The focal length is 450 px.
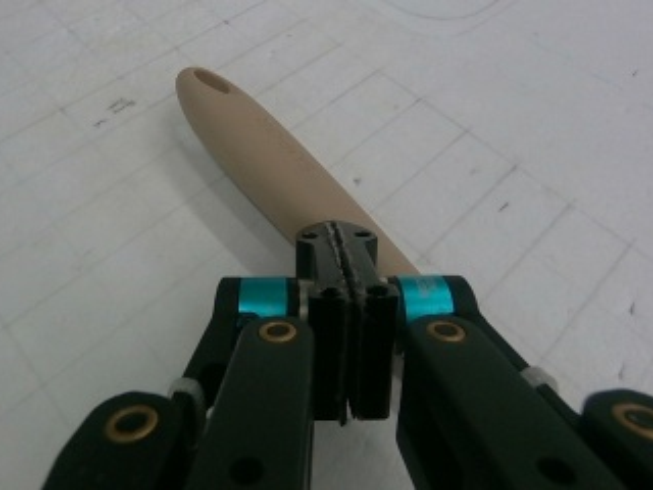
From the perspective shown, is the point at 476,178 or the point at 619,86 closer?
the point at 476,178

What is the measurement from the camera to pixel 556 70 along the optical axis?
0.171 metres

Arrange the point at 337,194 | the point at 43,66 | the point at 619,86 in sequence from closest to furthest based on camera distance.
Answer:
the point at 337,194
the point at 43,66
the point at 619,86

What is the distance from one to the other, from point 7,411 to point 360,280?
8.8 cm

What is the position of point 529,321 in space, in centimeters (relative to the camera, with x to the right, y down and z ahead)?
(5.3, 2.0, 12.1)

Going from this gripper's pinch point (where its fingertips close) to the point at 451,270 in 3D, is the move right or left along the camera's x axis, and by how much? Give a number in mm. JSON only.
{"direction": "right", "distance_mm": 36}

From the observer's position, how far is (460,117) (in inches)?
6.09

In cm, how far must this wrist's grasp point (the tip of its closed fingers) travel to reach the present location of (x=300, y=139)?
5.1

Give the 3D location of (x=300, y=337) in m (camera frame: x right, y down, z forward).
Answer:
(-0.004, 0.014, 0.065)

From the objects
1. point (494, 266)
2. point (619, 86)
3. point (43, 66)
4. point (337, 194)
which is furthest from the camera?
point (619, 86)

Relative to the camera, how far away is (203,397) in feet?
0.213

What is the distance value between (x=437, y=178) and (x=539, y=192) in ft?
0.103

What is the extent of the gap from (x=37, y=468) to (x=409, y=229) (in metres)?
0.109

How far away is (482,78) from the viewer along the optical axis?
6.52 inches

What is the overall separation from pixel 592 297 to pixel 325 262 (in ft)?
0.279

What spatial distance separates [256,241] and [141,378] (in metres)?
0.046

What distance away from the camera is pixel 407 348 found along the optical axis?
0.225 feet

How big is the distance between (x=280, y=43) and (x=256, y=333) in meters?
0.134

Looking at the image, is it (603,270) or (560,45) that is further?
(560,45)

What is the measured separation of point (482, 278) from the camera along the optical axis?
0.125 m

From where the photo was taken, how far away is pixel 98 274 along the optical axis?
0.114 metres

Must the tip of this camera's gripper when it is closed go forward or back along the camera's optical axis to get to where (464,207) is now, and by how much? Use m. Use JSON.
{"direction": "forward", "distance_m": 0.024}

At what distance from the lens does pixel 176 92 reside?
149 mm

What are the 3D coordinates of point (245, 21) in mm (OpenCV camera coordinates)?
(-32, -87, 171)

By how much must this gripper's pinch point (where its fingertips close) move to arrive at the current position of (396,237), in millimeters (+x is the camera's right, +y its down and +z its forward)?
(21, -8, 17)

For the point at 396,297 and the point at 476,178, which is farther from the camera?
the point at 476,178

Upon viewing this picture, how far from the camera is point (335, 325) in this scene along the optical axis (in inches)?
2.88
